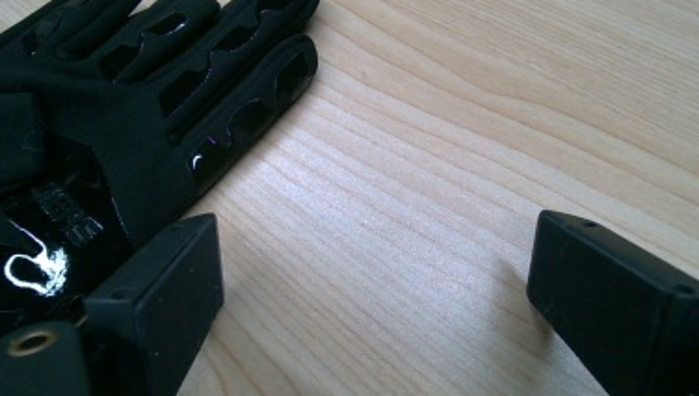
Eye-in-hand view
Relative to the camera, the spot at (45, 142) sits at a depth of 11.0cm.
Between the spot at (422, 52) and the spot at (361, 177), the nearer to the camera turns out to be the spot at (361, 177).
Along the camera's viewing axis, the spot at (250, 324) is 10.0cm out.
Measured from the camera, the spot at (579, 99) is 13.9cm away.
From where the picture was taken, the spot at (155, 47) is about 12.6cm away.
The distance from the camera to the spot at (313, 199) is 11.8cm.
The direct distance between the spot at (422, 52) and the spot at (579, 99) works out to 5.6cm.
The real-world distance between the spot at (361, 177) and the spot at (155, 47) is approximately 7.7cm.
